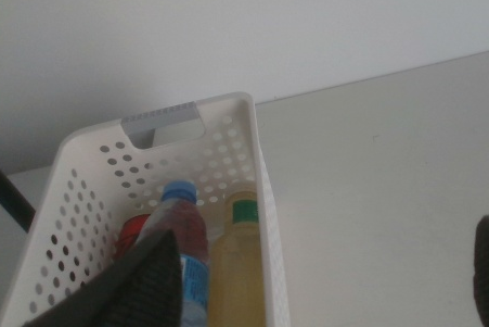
How much should the claw move across and up or down to aim at the yellow tea bottle at (x=241, y=266)? Left by 2.6 inches / down by 7.0 inches
How far should I advance the hand so its fingertips are level with the yellow tea bottle at (x=241, y=266)? 9.5 inches
